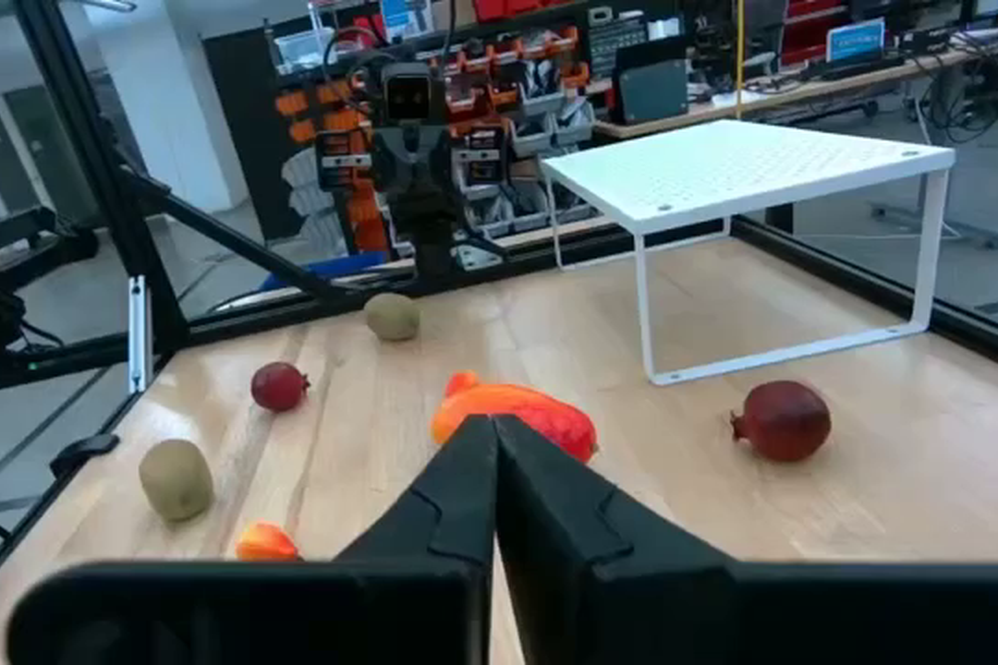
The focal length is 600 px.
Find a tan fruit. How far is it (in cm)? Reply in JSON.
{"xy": [174, 468], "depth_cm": 43.3}
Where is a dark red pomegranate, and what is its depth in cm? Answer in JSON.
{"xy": [782, 423], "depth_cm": 34.6}
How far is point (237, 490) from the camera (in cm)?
46.1
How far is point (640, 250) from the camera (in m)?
0.425
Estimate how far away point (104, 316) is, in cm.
361.9
